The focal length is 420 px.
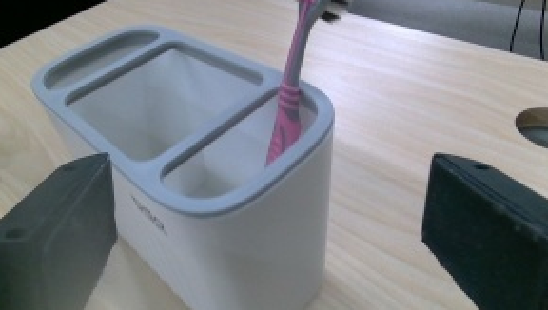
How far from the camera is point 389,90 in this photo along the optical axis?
1.168 ft

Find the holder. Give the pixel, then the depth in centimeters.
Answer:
(254,250), 14.7 centimeters

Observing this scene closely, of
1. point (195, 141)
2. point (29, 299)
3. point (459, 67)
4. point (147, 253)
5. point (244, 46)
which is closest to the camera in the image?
point (29, 299)

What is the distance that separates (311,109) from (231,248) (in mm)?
65

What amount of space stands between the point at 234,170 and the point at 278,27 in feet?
0.872

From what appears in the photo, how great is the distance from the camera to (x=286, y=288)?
0.183 m

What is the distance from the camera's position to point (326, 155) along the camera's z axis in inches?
6.13

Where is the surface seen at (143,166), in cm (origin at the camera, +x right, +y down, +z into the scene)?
(-4.6, 0.4, 14.3)

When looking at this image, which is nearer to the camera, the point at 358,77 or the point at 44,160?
the point at 44,160

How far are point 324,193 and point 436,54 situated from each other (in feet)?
0.909

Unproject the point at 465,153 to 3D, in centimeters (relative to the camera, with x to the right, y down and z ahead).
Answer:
(12.9, -0.1, 29.5)

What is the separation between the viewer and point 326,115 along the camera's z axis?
0.152 m

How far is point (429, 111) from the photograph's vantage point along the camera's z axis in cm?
33.2

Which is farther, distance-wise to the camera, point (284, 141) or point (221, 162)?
point (221, 162)

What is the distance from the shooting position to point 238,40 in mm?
452

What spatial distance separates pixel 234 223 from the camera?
13.1 cm

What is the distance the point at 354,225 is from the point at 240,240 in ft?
0.437

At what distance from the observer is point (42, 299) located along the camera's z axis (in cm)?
6.1
